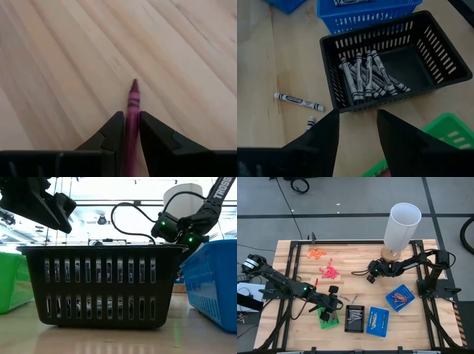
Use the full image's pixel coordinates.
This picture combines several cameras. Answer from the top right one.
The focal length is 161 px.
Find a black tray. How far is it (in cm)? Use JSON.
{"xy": [398, 58], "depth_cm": 25.1}
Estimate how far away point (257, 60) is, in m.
0.292
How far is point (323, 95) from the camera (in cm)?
24.3
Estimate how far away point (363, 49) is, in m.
0.247
